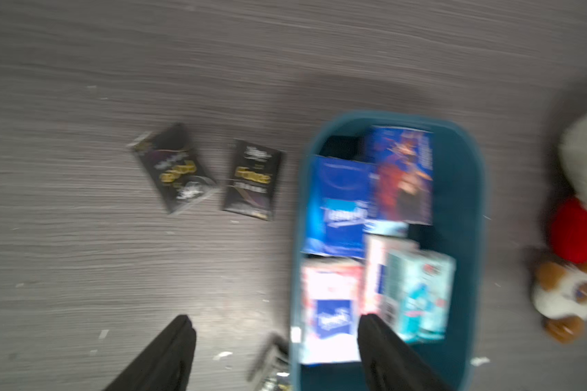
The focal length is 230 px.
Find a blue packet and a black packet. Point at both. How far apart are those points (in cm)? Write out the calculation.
Blue packet: pixel (338, 206), depth: about 18.0 cm
Black packet: pixel (166, 152), depth: about 19.6 cm
Offset in the image plane: about 14.8 cm
Depth offset = 19.6 - 18.0 = 1.6 cm
Total distance = sqrt(offset in the image plane^2 + depth offset^2) = sqrt(14.8^2 + 1.6^2) = 14.9 cm
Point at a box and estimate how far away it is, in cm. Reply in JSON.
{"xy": [399, 152], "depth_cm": 18.8}
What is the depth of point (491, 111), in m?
0.274
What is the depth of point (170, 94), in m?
0.216
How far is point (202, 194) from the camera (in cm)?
20.3
